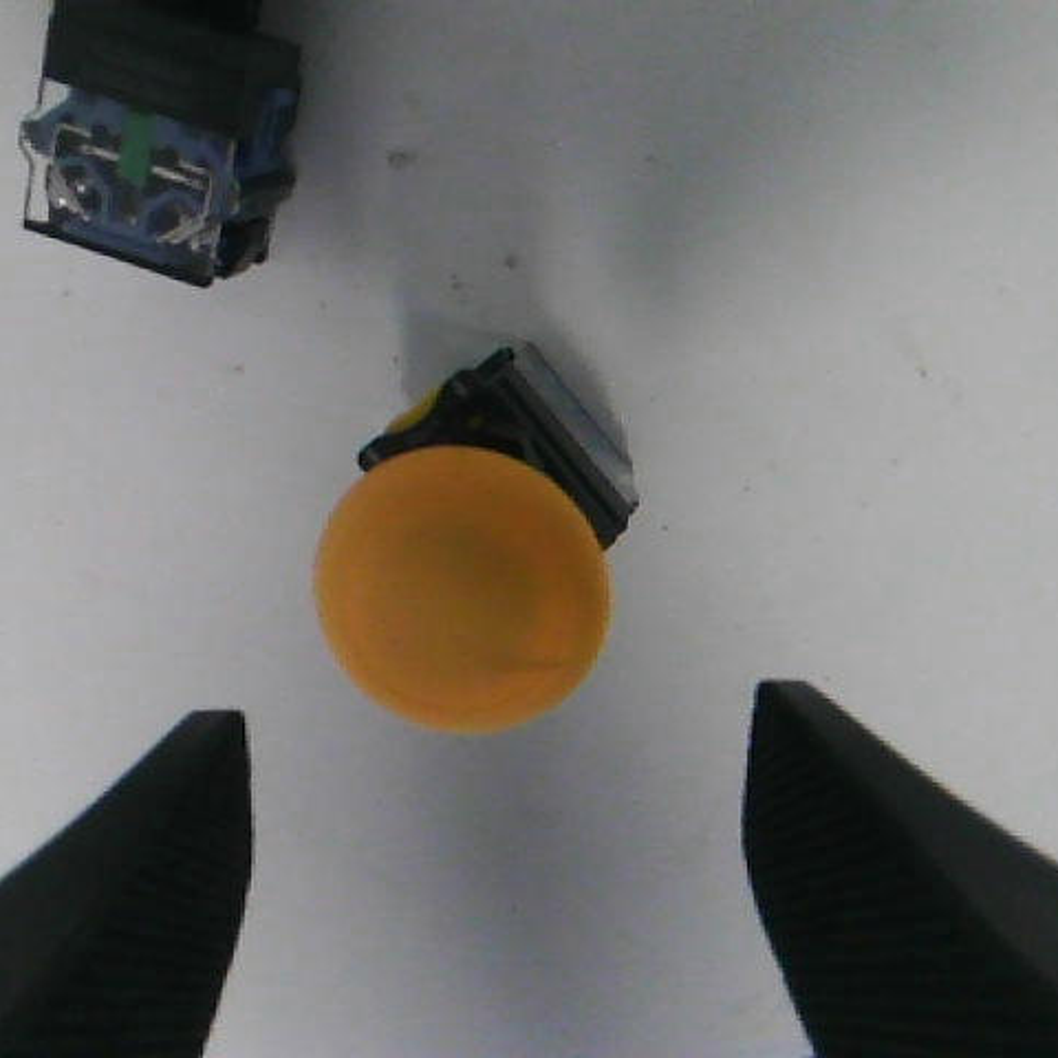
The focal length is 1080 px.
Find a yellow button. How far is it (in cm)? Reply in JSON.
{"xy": [461, 567], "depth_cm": 13.7}
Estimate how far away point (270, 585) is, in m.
0.222
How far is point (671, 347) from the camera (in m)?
0.203
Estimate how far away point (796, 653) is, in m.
0.214
